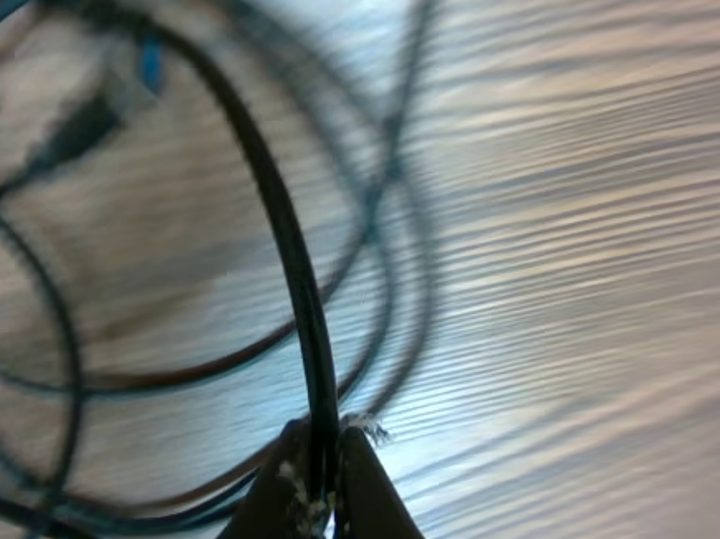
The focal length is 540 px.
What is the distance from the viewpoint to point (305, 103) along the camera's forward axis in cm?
16.0

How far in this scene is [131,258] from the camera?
166mm

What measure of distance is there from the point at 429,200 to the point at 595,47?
7.0 cm

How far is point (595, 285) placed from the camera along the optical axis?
19.7cm

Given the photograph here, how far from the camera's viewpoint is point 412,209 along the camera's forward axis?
17.7 cm

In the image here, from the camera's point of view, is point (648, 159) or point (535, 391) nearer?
point (648, 159)

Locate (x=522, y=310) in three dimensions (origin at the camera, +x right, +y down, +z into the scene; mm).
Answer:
(58, 14, 195)

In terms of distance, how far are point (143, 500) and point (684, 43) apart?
9.54 inches

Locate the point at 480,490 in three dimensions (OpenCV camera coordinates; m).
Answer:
(0.048, 0.088, 0.218)

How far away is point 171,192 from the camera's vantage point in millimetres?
162

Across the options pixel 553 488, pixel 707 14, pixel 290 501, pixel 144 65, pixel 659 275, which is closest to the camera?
pixel 290 501

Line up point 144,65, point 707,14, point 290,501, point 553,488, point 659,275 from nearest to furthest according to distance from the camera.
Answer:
1. point 290,501
2. point 144,65
3. point 707,14
4. point 659,275
5. point 553,488

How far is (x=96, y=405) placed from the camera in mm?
180

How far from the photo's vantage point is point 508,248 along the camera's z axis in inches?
7.35

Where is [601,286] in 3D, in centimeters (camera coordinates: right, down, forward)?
(8.7, 0.6, 19.7)

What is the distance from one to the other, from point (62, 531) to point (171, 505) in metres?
0.041

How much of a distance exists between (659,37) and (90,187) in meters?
0.183

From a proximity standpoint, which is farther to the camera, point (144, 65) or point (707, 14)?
point (707, 14)

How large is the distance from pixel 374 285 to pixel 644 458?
5.51 inches

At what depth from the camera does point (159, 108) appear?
0.506ft

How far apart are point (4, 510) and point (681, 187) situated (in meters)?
0.265

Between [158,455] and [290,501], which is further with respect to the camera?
[158,455]

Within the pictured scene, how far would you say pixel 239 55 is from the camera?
15.3 centimetres
